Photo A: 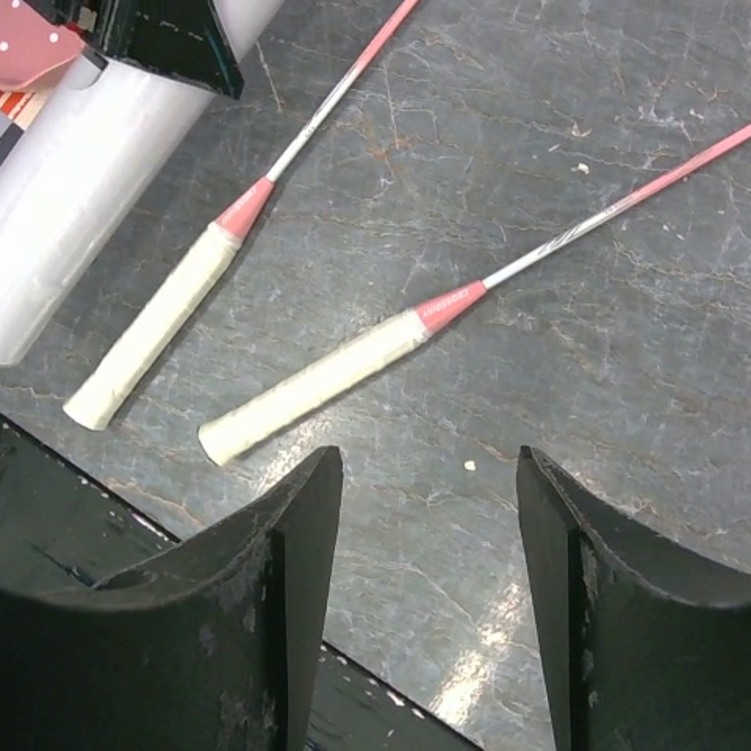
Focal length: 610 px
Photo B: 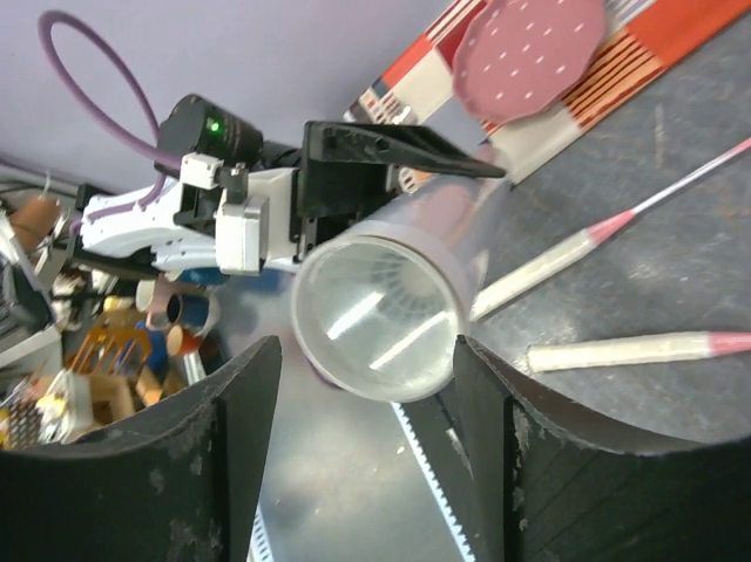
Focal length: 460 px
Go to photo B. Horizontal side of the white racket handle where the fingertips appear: left
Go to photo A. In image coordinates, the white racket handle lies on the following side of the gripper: left.
